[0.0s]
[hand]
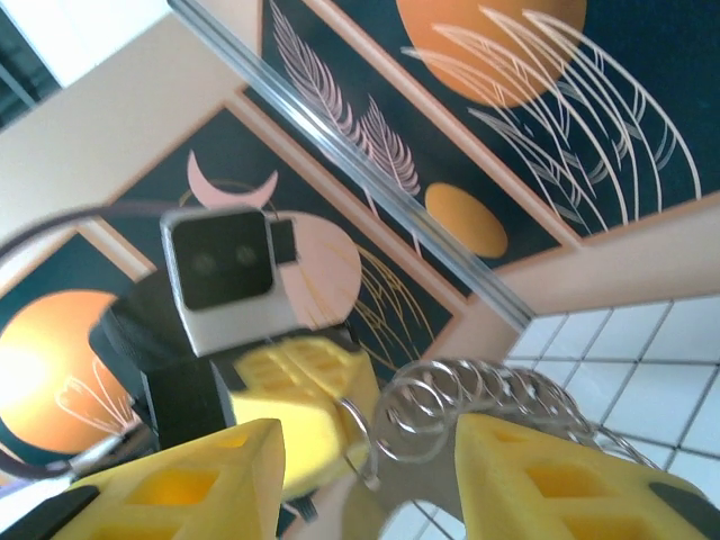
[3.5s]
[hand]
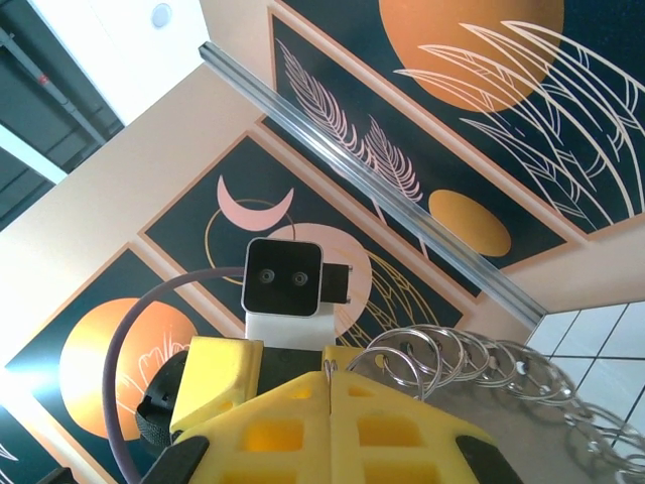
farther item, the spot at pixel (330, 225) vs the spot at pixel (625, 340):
The spot at pixel (330, 225).
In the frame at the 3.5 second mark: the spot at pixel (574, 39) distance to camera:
380 mm.
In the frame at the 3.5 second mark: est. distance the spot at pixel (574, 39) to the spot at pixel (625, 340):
386 mm.
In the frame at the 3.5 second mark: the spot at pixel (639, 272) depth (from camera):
547 mm.
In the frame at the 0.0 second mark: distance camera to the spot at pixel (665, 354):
504 mm.
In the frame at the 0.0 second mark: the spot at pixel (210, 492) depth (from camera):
63 mm.
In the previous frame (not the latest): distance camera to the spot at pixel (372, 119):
754 mm.
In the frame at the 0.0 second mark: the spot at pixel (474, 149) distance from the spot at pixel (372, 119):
199 mm.
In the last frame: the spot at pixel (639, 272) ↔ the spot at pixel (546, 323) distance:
217 mm.
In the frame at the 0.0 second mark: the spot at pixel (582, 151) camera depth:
518 mm.
